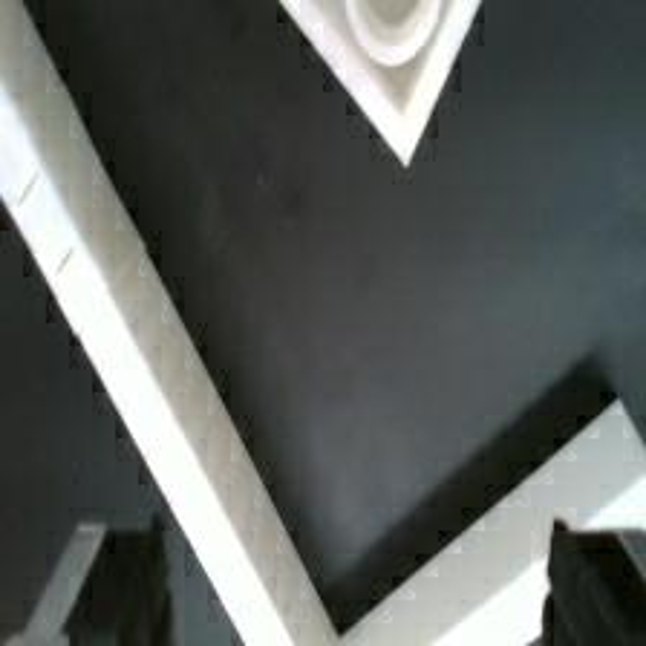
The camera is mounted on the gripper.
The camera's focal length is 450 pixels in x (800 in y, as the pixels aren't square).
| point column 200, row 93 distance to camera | 19cm. |
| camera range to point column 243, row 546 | 20cm. |
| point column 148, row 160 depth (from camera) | 19cm. |
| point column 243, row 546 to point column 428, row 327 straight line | 10cm. |
